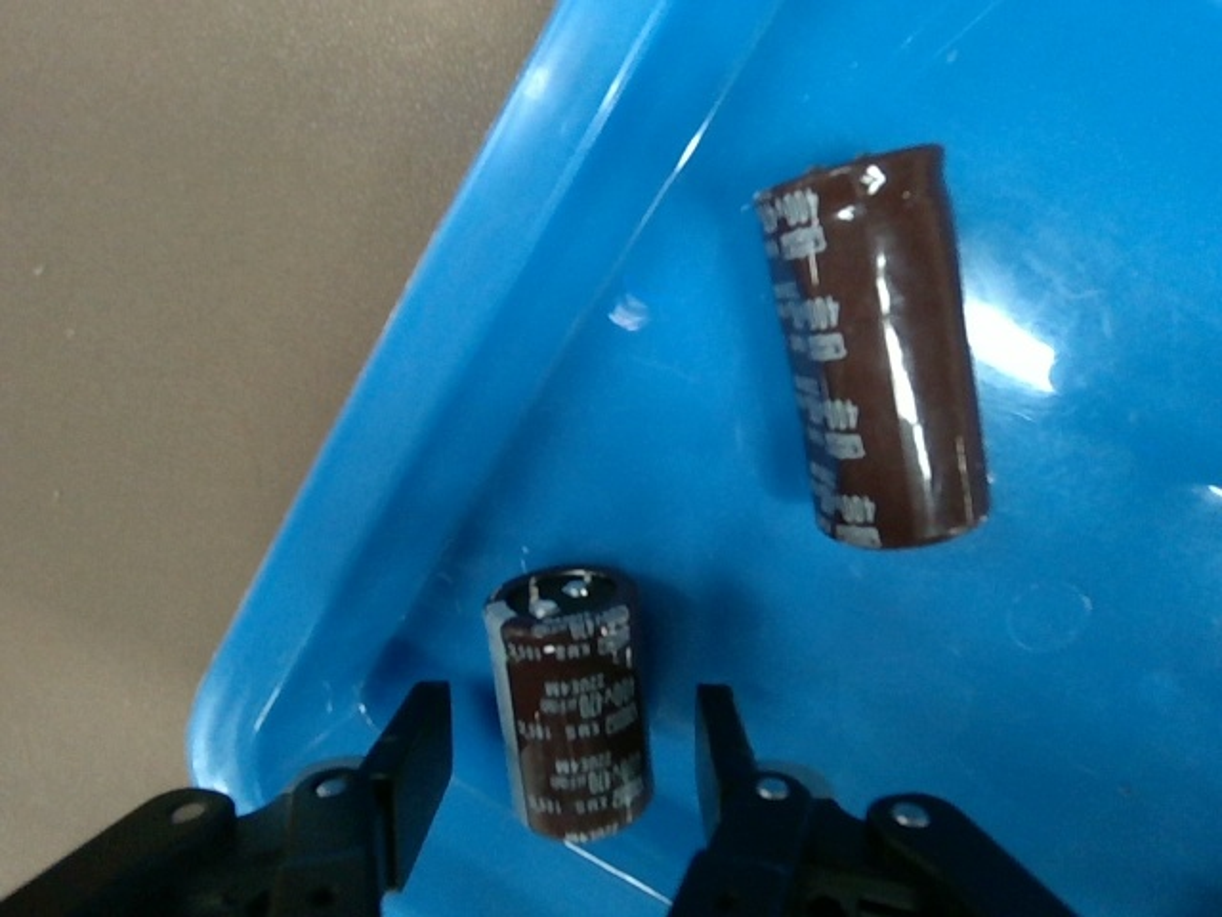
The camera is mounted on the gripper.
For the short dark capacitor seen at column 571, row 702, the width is 2.6 cm.
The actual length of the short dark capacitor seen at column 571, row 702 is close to 5.1 cm.
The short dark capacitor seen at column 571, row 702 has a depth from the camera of 13.2 cm.
